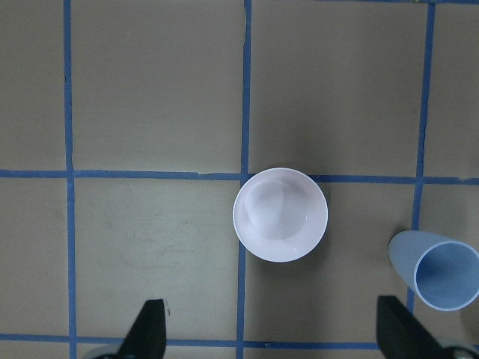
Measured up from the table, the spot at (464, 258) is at 8.0 cm.
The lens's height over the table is 47.7 cm.
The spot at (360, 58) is 0.0 cm above the table.
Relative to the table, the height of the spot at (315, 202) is 2.8 cm.
